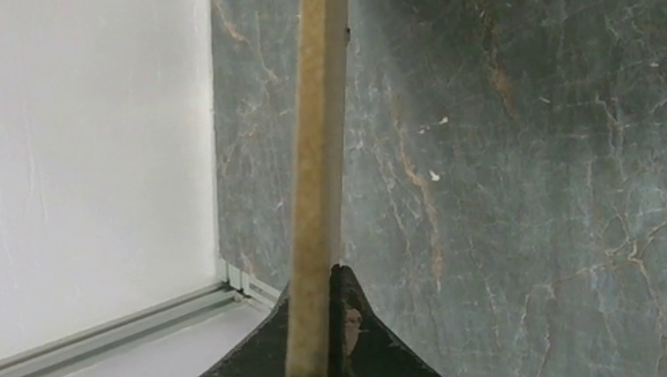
Q1. Depth reading at pixel (84, 210), in meters? Return JSON.
A1. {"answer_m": 0.644}

Q2. Give the depth of pixel (201, 62) relative to the camera. Answer in meters. Return JSON.
A2. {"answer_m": 0.688}

Q3. Distance of pixel (119, 121) from the lens, in meters? Return JSON.
A3. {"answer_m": 0.648}

Q4. Depth-wise, pixel (373, 249) or pixel (276, 282): which comes first? Return JSON.
A4. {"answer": "pixel (373, 249)"}

